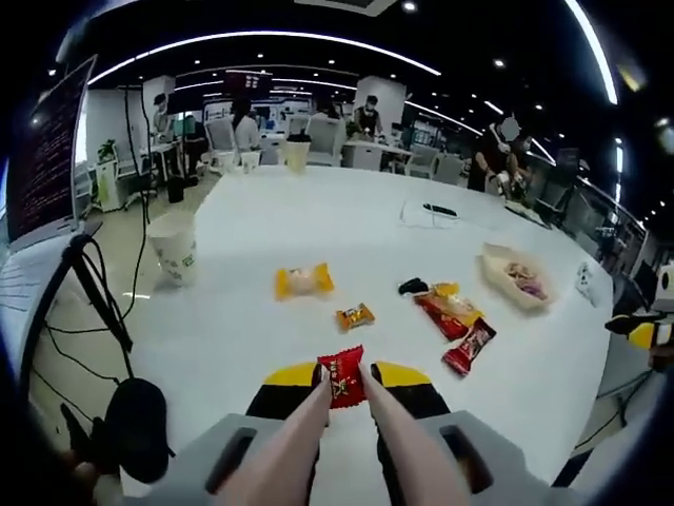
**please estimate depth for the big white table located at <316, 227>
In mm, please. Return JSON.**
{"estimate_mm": 434}

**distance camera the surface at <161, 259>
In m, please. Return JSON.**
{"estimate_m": 0.210}

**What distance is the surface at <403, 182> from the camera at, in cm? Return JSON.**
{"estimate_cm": 94.3}

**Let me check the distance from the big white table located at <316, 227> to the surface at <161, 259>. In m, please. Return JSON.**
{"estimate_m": 0.291}

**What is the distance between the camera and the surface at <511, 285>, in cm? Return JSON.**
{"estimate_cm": 31.4}

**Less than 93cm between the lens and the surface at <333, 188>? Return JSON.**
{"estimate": true}

